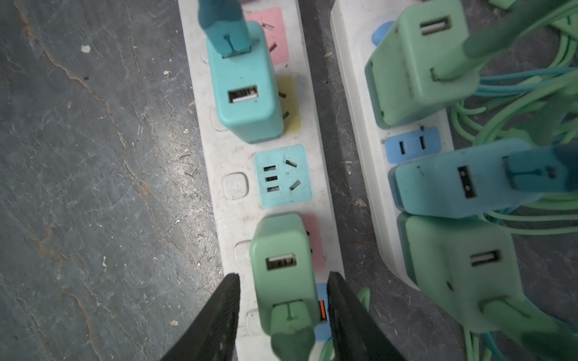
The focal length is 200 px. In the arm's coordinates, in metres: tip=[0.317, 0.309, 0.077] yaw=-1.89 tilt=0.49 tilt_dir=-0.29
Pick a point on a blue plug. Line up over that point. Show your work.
Blue plug: pixel (453, 185)
Where the gripper would land: (285, 290)
Gap right in the image: about 0.069 m
Gap up in the image: about 0.047 m
Image right, in the arm's axes = (cos(yaw), sin(yaw)) = (cos(-1.89), sin(-1.89)) = (-0.314, -0.949)
Image up, in the arm's axes = (-sin(yaw), cos(yaw)) = (0.949, -0.314)
Move = gap right * image right + gap up * image up = 0.069 * (-0.314, -0.949) + 0.047 * (0.949, -0.314) = (0.023, -0.080) m
New position = tip + move = (0.317, 0.309) + (0.023, -0.080) = (0.340, 0.229) m
Length of the move = sqrt(0.023^2 + (-0.080)^2) = 0.083 m
Lined up already (within 0.02 m)? 0.083 >= 0.02, so no
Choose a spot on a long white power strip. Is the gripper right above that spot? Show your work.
Long white power strip: pixel (216, 149)
Where the gripper would land: (285, 290)
Gap right in the image: about -0.047 m
Gap up in the image: about 0.067 m
Image right, in the arm's axes = (cos(yaw), sin(yaw)) = (cos(-1.89), sin(-1.89)) = (-0.314, -0.949)
Image up, in the arm's axes = (-sin(yaw), cos(yaw)) = (0.949, -0.314)
Move = gap right * image right + gap up * image up = -0.047 * (-0.314, -0.949) + 0.067 * (0.949, -0.314) = (0.078, 0.024) m
New position = tip + move = (0.317, 0.309) + (0.078, 0.024) = (0.395, 0.333) m
Length of the move = sqrt(0.078^2 + 0.024^2) = 0.082 m
Lined up (within 0.02 m)? 0.082 >= 0.02, so no
